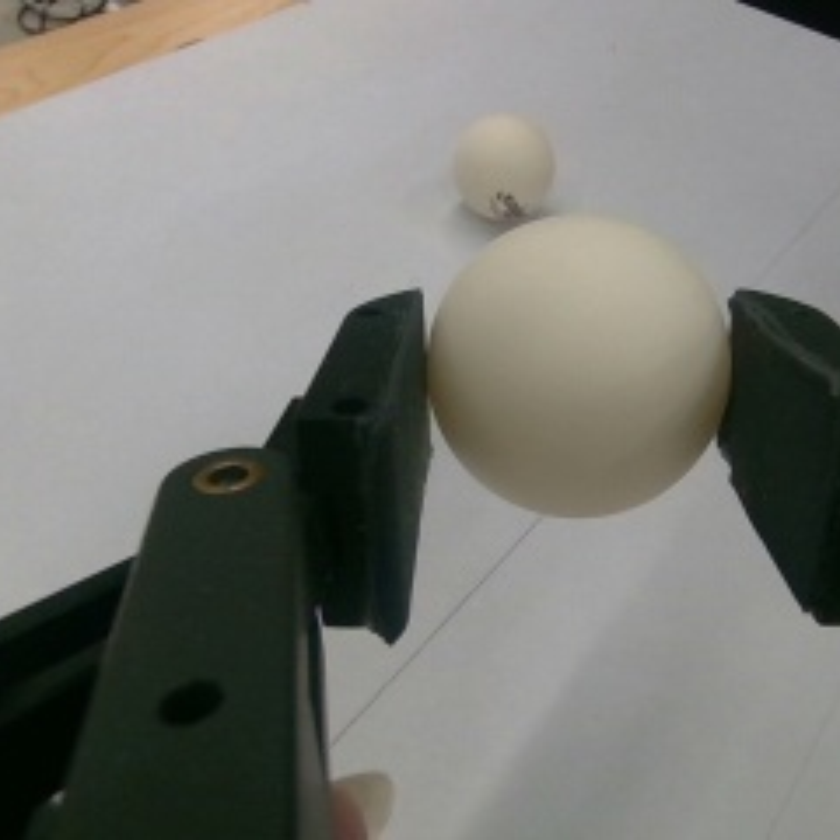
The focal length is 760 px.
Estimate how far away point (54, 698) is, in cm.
6.5
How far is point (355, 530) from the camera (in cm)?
8.2
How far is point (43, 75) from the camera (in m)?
0.393
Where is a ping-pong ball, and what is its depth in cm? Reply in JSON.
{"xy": [575, 358], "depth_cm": 9.5}
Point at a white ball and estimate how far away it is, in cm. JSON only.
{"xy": [505, 155], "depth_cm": 28.0}
